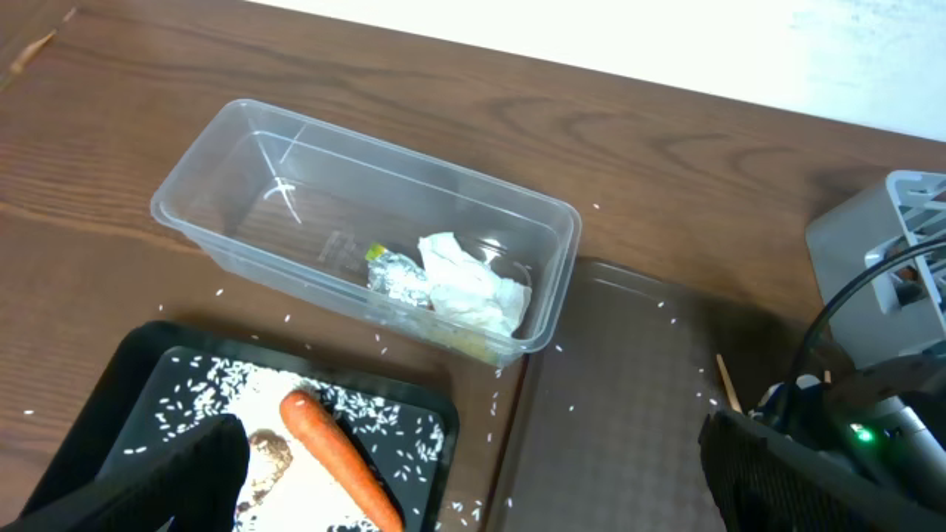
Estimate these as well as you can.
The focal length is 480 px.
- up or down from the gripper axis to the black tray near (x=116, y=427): Down.
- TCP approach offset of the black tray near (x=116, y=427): 20.7 centimeters.
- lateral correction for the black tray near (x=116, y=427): 28.2 centimeters left.
